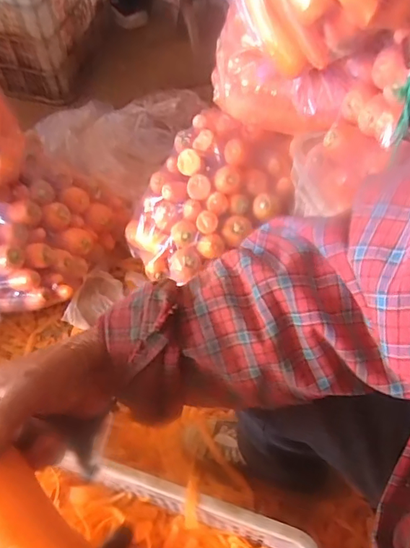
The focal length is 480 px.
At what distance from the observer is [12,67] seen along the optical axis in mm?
1318

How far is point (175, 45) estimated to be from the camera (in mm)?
1479

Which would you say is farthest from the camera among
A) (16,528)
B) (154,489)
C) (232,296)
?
(154,489)

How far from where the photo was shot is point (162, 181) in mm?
915

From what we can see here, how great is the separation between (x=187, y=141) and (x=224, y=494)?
62.7 cm

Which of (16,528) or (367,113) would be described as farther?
(367,113)

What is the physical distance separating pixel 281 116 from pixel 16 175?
456 mm

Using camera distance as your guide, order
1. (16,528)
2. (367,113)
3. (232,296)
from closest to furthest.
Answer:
(16,528) → (232,296) → (367,113)

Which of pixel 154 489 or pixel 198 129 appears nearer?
pixel 154 489

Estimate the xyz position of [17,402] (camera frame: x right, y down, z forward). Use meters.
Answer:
(-0.111, 0.078, 0.269)

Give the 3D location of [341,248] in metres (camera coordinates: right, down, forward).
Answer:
(0.085, -0.011, 0.311)

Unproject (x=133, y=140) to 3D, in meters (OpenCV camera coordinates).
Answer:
(-0.161, -0.275, 1.156)

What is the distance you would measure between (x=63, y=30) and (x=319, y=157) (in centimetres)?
84.7

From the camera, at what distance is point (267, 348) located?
1.036 ft

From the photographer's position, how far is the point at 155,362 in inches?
12.38

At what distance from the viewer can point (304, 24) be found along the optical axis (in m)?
0.641

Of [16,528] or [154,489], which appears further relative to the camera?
[154,489]

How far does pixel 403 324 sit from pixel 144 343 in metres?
0.158

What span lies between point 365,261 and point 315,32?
0.447m

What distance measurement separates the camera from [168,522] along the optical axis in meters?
0.571

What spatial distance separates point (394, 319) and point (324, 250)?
75 mm

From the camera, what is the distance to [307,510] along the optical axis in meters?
0.689

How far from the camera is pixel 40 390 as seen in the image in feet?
0.937
